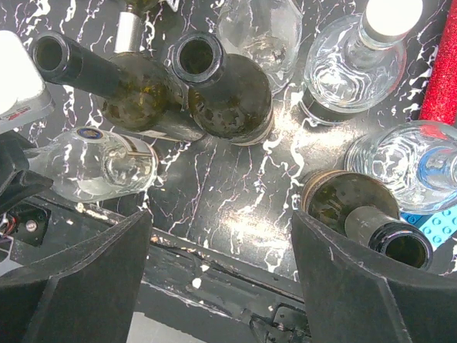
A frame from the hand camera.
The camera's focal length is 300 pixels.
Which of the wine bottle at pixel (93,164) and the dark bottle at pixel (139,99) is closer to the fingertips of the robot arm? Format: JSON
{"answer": "dark bottle"}
